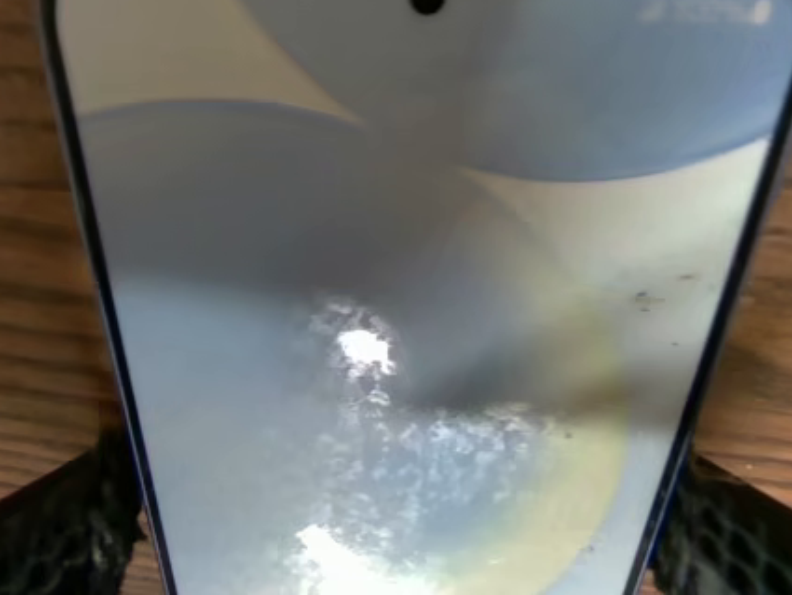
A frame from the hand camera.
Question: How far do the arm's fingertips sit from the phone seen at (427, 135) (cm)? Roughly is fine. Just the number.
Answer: 6

